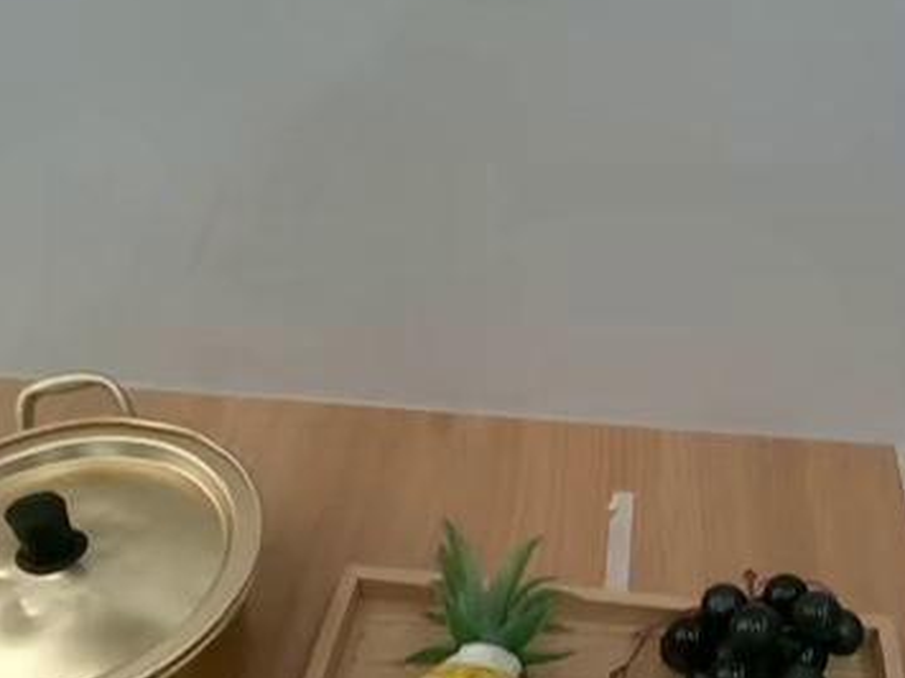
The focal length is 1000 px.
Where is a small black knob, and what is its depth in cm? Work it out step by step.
Location: (39, 518)
Opposite edges: (33, 496), (57, 568)
Size in the image = sqrt((57 - 33)^2 + (568 - 496)^2) = 76 px
Actual size ≈ 3.1 cm
Distance from the camera = focal length * actual size / size in the image = 1000 * 3.1 / 76 = 40.8 cm
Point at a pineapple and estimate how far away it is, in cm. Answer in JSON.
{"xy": [498, 615], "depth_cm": 41.6}
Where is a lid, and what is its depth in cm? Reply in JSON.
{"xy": [62, 569], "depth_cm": 40.2}
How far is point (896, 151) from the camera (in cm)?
47.0
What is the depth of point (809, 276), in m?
0.520
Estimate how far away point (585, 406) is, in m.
0.594
